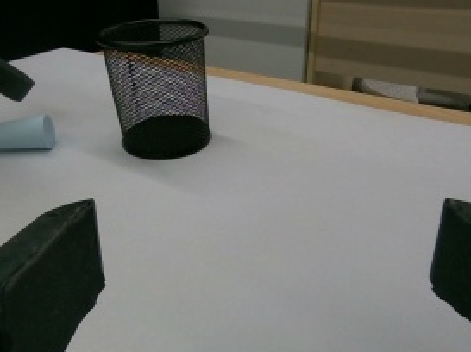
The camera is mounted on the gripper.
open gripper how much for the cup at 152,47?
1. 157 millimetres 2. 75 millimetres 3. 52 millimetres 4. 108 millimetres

2. 75 millimetres

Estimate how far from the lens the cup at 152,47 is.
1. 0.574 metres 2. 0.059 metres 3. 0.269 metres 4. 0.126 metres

3. 0.269 metres

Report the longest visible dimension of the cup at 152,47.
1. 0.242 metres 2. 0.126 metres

2. 0.126 metres

